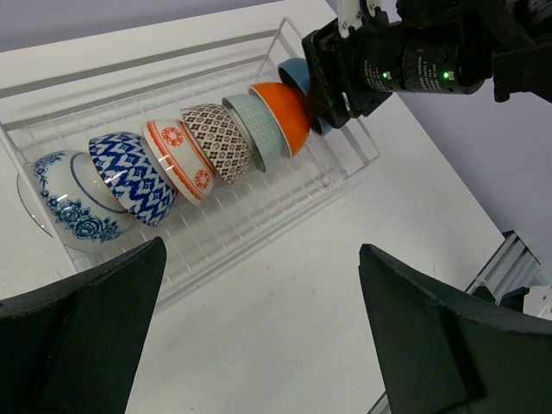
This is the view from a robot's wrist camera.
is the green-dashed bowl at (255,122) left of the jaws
Yes
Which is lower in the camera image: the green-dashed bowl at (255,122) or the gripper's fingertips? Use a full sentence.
In the camera image, the gripper's fingertips appear lower than the green-dashed bowl at (255,122).
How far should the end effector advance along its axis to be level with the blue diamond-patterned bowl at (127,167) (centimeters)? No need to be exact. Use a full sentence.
Counting only the direction the gripper points, the blue diamond-patterned bowl at (127,167) is ahead of the jaw tips by 16 centimeters.
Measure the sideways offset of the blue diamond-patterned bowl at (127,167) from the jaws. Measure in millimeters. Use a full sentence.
The left-right offset of the blue diamond-patterned bowl at (127,167) with respect to the end effector is 141 millimeters left.
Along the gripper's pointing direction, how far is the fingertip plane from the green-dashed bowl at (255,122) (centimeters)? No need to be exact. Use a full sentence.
In the pointing direction, the distance still to close between the jaws and the green-dashed bowl at (255,122) is 26 centimeters.
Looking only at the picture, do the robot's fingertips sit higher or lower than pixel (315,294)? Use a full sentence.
In the picture, the robot's fingertips appear higher than pixel (315,294).
